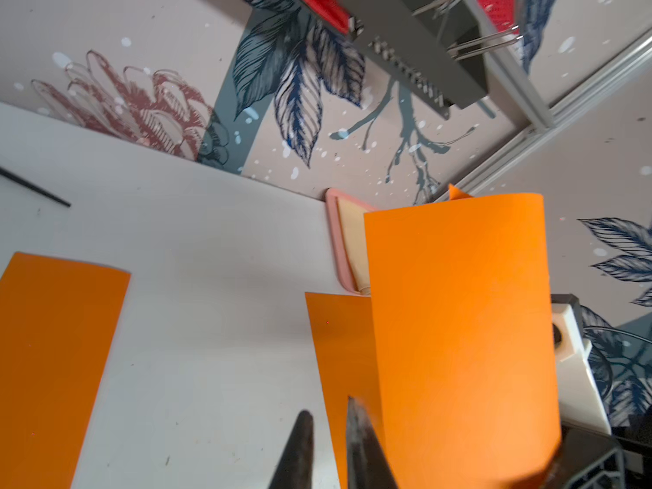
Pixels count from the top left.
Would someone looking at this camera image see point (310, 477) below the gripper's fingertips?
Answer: yes
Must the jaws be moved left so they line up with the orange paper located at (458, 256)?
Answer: no
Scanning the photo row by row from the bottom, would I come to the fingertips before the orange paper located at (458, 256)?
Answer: yes
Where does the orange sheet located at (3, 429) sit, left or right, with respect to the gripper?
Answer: left
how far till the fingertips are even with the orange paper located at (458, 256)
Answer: about 56 mm
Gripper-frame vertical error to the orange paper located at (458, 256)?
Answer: 27 mm up
